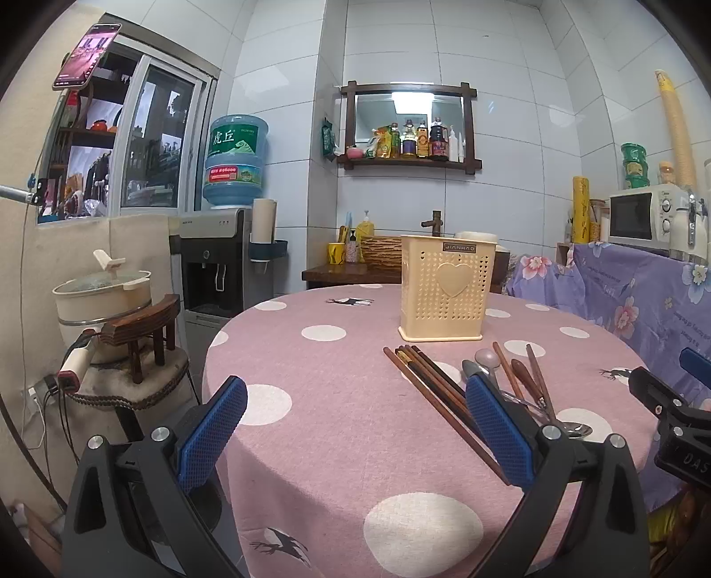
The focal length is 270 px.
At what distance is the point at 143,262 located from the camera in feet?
2.59

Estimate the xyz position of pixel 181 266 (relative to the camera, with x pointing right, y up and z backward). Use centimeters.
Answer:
(-72.6, 13.4, -96.5)

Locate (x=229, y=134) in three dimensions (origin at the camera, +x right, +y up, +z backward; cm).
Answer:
(-49.4, 63.7, -84.1)

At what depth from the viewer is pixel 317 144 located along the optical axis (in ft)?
3.57

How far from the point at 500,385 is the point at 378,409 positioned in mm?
145

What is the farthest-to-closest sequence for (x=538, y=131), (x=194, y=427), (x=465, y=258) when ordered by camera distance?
(x=538, y=131) > (x=465, y=258) > (x=194, y=427)

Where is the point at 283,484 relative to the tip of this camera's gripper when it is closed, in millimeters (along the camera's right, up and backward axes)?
(-48, -89, -15)

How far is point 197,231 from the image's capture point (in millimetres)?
905

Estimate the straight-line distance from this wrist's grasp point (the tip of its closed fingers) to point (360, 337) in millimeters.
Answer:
279

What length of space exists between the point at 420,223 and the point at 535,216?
2.203 ft

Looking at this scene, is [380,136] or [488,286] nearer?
[488,286]

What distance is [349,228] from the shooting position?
56.37 inches

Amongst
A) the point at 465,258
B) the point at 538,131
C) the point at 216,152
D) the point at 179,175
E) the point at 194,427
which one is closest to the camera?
the point at 194,427

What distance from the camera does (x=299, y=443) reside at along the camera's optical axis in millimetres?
186

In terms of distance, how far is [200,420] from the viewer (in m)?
0.07

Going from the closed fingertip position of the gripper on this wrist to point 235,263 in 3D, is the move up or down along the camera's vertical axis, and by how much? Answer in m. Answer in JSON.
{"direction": "up", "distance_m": 0.161}

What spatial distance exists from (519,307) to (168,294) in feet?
2.85

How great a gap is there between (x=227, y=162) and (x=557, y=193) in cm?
166.7

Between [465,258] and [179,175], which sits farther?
[179,175]

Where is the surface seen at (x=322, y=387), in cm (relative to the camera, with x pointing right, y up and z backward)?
(-3.5, -9.2, -26.9)

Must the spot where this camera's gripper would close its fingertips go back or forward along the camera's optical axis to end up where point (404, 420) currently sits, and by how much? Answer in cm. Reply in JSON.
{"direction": "forward", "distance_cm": 8.8}

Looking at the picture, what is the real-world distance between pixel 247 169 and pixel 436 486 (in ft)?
3.64

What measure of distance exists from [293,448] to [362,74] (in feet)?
5.93

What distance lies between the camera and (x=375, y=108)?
129.1 cm

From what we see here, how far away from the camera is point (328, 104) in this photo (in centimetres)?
113.7

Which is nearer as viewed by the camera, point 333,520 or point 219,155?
point 333,520

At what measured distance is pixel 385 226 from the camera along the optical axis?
1428 mm
